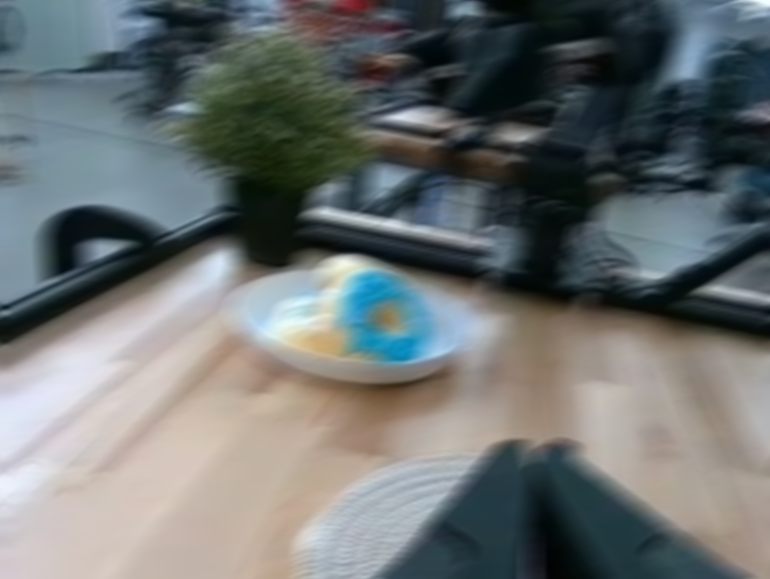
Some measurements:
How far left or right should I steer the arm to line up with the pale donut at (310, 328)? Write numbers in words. Left thirteen centimetres.
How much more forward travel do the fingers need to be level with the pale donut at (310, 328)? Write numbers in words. Thirty-six centimetres.
